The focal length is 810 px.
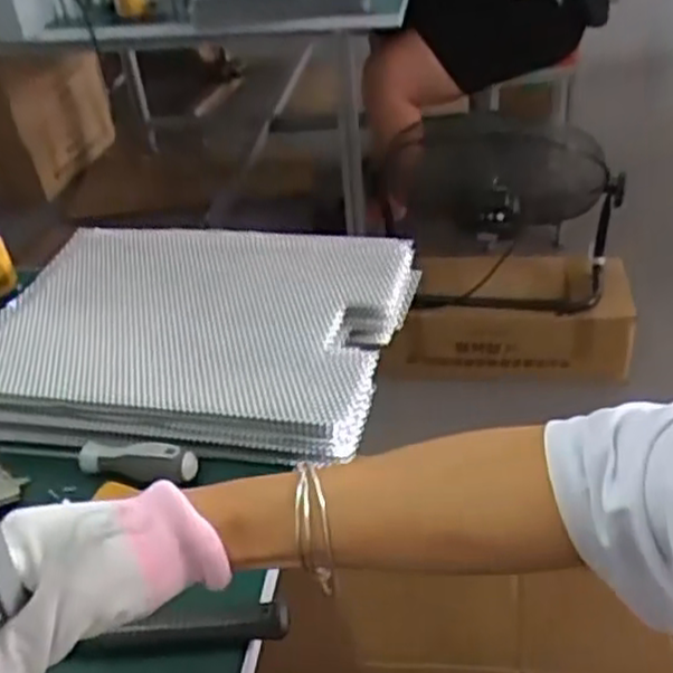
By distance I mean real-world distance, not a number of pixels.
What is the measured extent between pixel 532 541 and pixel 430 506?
5.4 centimetres

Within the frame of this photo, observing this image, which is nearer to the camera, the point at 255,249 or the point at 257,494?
the point at 257,494

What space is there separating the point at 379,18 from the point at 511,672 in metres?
1.26

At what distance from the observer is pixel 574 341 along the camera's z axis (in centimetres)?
168.0

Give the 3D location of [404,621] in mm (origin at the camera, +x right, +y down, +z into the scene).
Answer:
(52, 219, 610)

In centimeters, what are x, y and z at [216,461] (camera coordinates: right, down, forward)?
(-8.7, 9.2, 59.1)

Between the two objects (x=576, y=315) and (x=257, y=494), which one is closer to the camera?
(x=257, y=494)

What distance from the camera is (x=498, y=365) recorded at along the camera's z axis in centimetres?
175.8

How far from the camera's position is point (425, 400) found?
5.721 feet

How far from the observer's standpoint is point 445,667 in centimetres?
63.6

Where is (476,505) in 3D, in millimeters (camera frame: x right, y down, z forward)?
(65, 79, 370)

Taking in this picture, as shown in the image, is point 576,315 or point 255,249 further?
point 576,315

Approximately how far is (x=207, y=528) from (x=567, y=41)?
212.4 cm

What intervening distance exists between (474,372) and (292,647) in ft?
3.98

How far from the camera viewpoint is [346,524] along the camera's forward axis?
1.219 feet

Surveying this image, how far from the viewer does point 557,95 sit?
2152mm

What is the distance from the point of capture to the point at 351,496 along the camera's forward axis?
0.38 m

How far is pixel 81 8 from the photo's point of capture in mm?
1695

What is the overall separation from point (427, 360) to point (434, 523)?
1.41 metres

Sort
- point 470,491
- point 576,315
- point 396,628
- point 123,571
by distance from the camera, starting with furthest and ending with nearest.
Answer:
point 576,315 > point 396,628 > point 470,491 > point 123,571

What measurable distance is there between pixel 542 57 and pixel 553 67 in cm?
9.1

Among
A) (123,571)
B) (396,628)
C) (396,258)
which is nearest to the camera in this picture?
(123,571)

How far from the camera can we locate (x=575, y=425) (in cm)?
38.8
